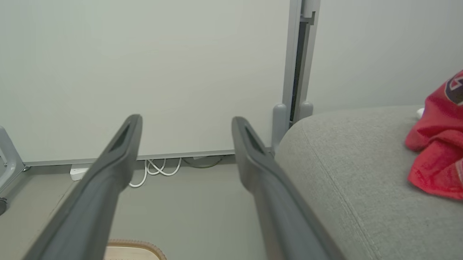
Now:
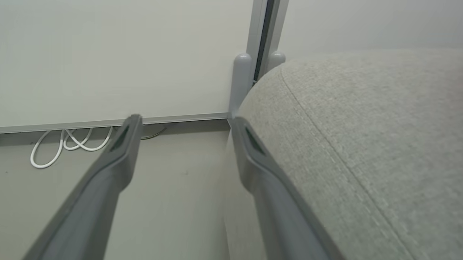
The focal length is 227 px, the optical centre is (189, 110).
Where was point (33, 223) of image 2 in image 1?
[136, 224]
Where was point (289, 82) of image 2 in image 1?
[305, 131]
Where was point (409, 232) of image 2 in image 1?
[343, 191]
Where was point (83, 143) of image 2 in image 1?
[161, 169]
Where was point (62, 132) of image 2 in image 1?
[145, 161]
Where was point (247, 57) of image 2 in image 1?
[283, 106]
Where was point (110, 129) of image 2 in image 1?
[180, 160]
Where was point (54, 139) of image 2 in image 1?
[141, 166]
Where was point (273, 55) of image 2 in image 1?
[303, 104]
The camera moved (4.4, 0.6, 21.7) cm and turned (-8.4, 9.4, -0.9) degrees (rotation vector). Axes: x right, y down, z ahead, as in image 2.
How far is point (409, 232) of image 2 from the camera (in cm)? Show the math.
In image 1: (343, 191)
Lens distortion: too large to triangulate
Depth ~ 9.2 cm
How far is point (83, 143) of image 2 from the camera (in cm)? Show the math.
In image 1: (161, 169)
Lens distortion: small
Corrected for the turn = (161, 169) rotated by (8.4, -9.4, 0.9) degrees = (123, 135)
Shift in x = 123 - 83 = 40 px
Pixels from centre = 123 - 189 = -66 px
Depth = (focal length * move right - pixels from centre * move ahead) / shift = (227 * 4.4 - (-66) * 21.7) / 40 = (998.8 - (-1432.2)) / 40 = 2431 / 40 = 60.8 cm
